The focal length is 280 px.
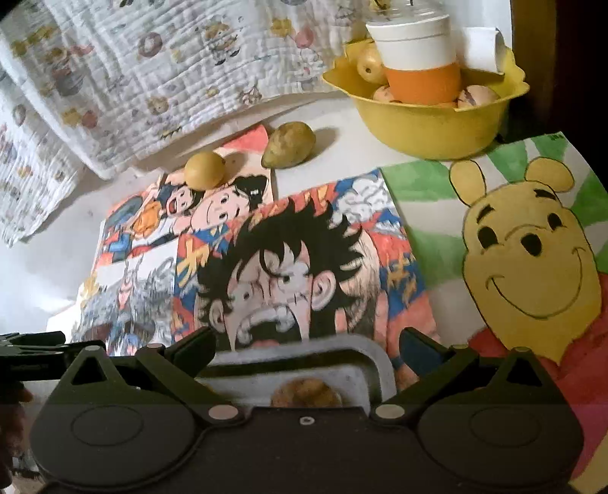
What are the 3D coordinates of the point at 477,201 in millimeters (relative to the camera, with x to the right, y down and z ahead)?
(164, -58, 236)

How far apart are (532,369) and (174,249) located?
375 millimetres

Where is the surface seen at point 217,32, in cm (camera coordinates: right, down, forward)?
(-10.5, -26.6, 23.9)

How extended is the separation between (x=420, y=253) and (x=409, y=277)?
1.22 inches

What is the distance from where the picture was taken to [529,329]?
0.554 feet

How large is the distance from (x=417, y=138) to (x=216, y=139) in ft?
0.932

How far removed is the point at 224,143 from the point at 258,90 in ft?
0.380

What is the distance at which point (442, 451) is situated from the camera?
0.132ft

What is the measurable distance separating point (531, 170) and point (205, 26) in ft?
1.305

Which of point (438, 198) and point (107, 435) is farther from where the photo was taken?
point (438, 198)

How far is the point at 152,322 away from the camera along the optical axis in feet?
0.971

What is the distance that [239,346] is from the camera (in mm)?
250

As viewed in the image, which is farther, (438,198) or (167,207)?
(167,207)

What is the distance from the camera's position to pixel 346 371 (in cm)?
20.6

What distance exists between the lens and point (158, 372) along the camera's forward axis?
0.069m

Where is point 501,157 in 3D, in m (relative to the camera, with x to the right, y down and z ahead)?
(0.212, -0.113, 0.244)

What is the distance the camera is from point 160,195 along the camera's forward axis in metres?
0.423

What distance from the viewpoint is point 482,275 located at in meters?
0.204

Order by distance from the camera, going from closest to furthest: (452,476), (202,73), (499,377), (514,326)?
(452,476) < (499,377) < (514,326) < (202,73)

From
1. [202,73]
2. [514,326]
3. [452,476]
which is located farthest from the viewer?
[202,73]

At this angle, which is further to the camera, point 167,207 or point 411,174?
point 167,207

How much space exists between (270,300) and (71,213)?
539 millimetres

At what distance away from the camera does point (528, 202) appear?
212 mm
